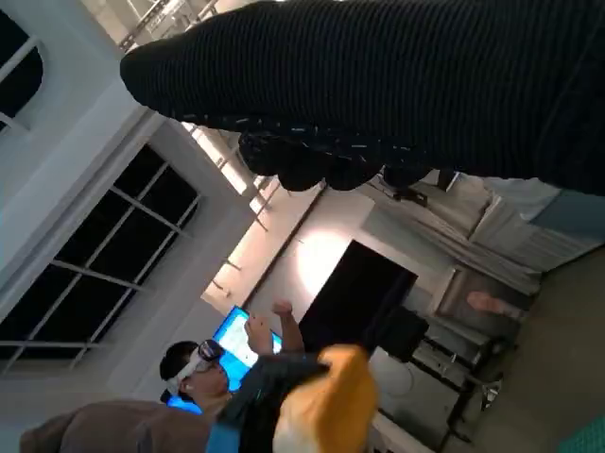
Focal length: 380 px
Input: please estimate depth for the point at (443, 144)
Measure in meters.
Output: About 0.063 m from the camera.
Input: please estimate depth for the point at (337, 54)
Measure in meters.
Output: About 0.064 m from the camera.
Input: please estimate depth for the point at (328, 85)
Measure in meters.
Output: About 0.066 m from the camera.
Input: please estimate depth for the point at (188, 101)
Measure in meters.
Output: About 0.079 m from the camera.
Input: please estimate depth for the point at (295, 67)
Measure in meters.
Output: About 0.067 m from the camera.
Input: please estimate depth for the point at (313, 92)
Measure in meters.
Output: About 0.067 m from the camera.
